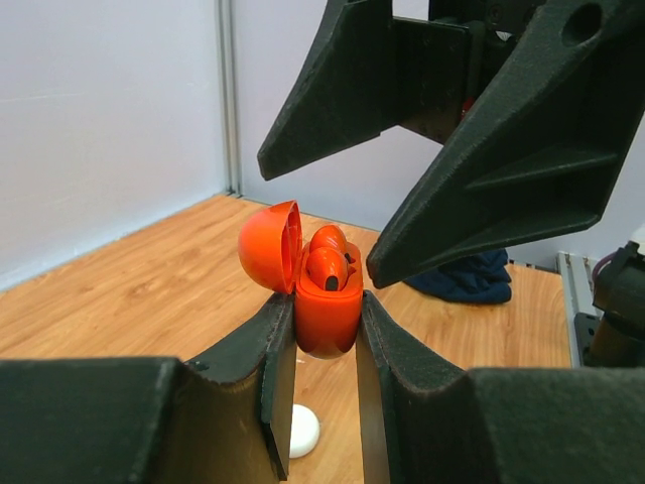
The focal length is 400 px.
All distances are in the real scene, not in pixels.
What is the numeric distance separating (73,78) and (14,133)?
0.388 feet

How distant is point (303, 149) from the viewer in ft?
0.583

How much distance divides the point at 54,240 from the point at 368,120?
2.036ft

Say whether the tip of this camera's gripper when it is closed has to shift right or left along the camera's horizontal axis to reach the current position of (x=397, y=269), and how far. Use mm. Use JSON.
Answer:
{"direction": "right", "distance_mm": 21}

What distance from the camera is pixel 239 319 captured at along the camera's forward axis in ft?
1.670

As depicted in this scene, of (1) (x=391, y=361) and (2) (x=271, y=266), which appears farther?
(2) (x=271, y=266)

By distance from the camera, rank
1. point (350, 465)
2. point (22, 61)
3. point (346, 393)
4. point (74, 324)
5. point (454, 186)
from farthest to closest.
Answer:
point (22, 61) > point (74, 324) > point (346, 393) > point (350, 465) > point (454, 186)

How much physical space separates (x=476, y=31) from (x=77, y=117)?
641 mm

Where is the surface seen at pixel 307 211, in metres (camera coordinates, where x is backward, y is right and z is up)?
(-0.931, -0.049, 0.081)

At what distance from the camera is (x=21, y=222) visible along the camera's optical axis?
564 mm

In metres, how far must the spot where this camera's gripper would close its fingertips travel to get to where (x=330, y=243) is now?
0.026

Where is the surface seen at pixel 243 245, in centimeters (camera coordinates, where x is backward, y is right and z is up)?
(-11.5, -2.5, 0.0)

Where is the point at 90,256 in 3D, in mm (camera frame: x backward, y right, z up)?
(-626, -383, -18)

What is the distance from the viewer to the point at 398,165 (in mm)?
795

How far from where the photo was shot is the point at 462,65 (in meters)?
0.155

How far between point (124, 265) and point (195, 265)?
0.350 ft

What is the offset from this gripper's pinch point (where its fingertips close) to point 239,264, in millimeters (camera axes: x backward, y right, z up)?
(-479, -142, -12)

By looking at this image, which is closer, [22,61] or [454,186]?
[454,186]

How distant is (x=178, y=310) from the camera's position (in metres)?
0.518

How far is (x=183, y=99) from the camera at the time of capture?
2.567 feet

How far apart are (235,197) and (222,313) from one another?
485 millimetres

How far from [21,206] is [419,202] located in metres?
0.651

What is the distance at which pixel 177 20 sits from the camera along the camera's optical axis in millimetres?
721

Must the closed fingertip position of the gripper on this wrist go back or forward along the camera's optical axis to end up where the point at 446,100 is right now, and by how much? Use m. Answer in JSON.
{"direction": "forward", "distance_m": 0.020}

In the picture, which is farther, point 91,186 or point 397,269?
point 91,186

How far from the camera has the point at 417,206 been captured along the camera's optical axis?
0.351 feet

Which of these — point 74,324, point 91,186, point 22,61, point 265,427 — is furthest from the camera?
point 91,186
